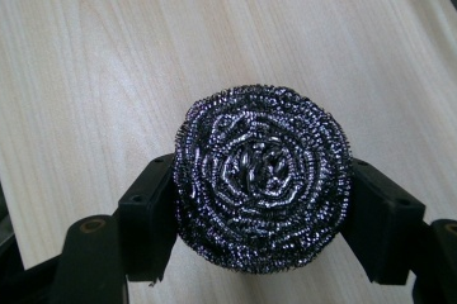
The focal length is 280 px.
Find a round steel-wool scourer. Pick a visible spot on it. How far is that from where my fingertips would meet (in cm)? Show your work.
Where the fingertips would meet: pixel (250, 173), depth ≈ 11.2 cm
Round steel-wool scourer: pixel (262, 165), depth ≈ 7.1 cm
Ahead = object depth − fingertip depth = 7.1 − 11.2 = -4.1 cm
Right of the fingertips ≈ 0.0 cm
Down from the fingertips ≈ -0.5 cm
Total distance = √(ahead² + right² + down²) = √((-4.1)² + 0.0² + (-0.5)²) = 4.1 cm
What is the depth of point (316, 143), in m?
0.072
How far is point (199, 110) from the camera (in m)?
0.075
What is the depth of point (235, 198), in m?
0.071
